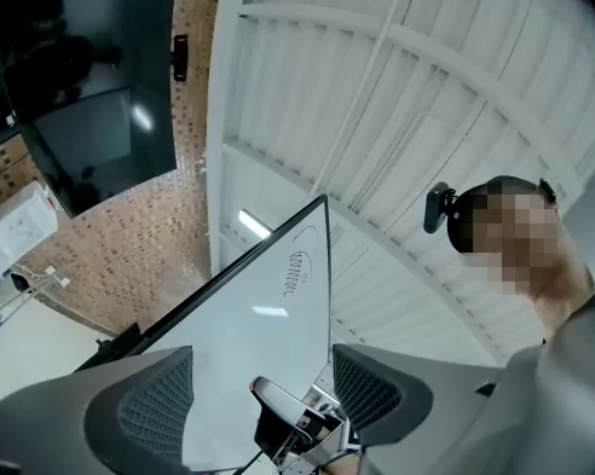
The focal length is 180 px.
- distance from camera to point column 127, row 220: 140 cm
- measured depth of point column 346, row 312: 268 cm
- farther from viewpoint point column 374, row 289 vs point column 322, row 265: point column 374, row 289
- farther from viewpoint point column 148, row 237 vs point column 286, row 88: point column 148, row 237
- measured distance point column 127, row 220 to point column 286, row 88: 204 cm
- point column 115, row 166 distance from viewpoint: 60 cm
